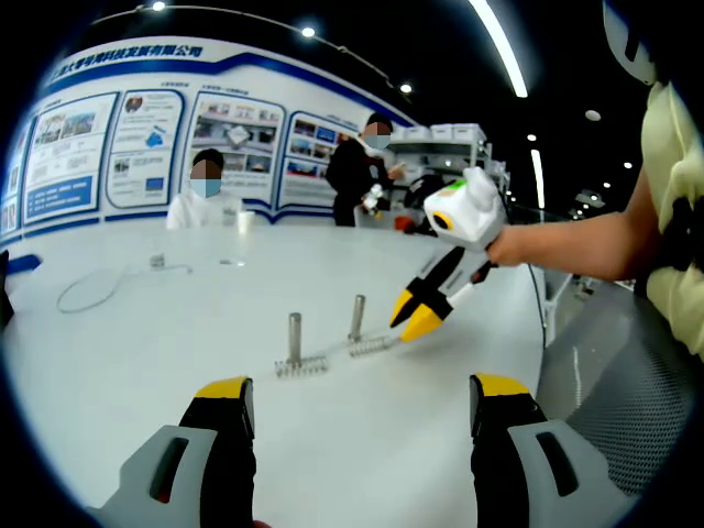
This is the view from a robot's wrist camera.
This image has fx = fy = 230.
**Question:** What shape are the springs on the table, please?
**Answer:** Coiled, like a helix

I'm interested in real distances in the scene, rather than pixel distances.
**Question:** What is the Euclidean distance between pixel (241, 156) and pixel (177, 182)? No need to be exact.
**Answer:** 0.65 metres

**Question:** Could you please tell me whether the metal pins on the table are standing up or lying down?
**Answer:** Standing upright

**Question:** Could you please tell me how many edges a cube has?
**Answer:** A cube has twelve edges.

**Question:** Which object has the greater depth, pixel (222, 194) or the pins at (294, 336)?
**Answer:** pixel (222, 194)

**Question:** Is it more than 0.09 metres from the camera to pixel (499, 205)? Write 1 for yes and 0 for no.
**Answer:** 1

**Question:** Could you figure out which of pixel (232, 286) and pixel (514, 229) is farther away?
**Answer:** pixel (232, 286)

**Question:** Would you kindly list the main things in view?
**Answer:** Metal pins, springs, a white table, grippers, people, wall posters, ceiling lights

